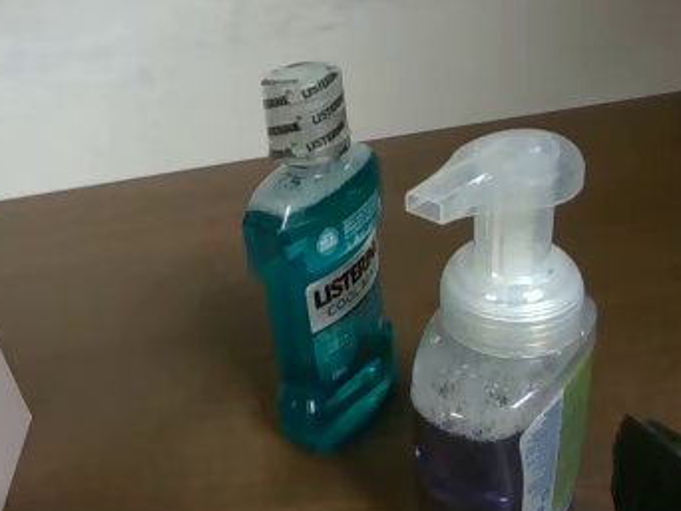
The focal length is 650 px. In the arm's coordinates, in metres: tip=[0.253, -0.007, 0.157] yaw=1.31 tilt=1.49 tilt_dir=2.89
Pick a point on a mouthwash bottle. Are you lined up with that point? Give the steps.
Mouthwash bottle: pixel (309, 227)
Going straight down, the gripper lands: below the image
Gap right in the image ≈ 0.013 m
Gap up in the image ≈ 0.154 m
Image right, in the arm's axes = (cos(yaw), sin(yaw)) = (cos(1.31), sin(1.31)) = (0.258, 0.966)
Image up, in the arm's axes = (-sin(yaw), cos(yaw)) = (-0.966, 0.258)
Move = gap right × image right + gap up × image up = 0.013 × (0.258, 0.966) + 0.154 × (-0.966, 0.258) = (-0.145, 0.052) m
Target = tip + move = (0.253, -0.007) + (-0.145, 0.052) = (0.108, 0.045) m
Distance to move = √((-0.145)² + 0.052²) = 0.154 m
Lined up (within 0.02 m)? 0.154 ≥ 0.02, so no
